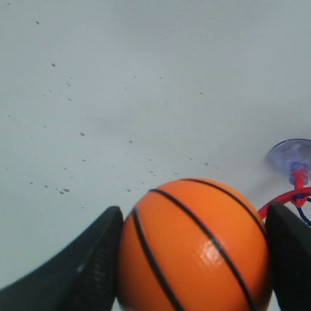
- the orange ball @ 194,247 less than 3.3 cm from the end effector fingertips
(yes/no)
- yes
